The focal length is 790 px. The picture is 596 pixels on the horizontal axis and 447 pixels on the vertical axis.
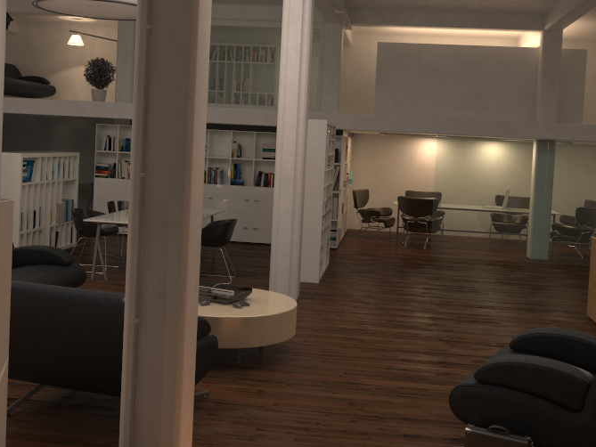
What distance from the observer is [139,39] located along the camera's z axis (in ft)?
16.5

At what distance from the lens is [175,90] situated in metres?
5.03

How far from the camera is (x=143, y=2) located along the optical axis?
4998 mm

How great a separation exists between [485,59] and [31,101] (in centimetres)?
1017

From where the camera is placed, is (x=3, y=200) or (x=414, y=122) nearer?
(x=3, y=200)

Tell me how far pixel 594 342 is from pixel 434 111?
462 inches

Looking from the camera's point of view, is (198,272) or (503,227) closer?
(198,272)

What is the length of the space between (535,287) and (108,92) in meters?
13.5

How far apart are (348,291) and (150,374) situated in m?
7.54

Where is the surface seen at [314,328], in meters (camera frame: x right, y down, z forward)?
(0.21, 1.31, 10.01)

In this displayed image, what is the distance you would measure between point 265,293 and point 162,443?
3.94m

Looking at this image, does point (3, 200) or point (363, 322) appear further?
point (363, 322)

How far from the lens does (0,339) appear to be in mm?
4524

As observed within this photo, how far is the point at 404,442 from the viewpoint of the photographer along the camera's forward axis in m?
6.33

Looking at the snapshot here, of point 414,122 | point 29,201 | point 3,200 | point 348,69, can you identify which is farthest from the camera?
point 348,69

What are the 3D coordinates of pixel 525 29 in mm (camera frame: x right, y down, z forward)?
(4934, -4206, 16909)

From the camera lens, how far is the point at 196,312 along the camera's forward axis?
18.0 ft

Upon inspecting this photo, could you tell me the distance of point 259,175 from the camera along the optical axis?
17.4 meters

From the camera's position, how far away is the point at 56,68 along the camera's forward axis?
2230cm

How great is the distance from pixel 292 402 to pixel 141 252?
262cm

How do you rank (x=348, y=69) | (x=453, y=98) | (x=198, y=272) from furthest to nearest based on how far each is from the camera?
1. (x=348, y=69)
2. (x=453, y=98)
3. (x=198, y=272)

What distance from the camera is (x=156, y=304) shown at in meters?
5.18

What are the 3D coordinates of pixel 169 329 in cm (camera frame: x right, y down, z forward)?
(-83, 69, 519)
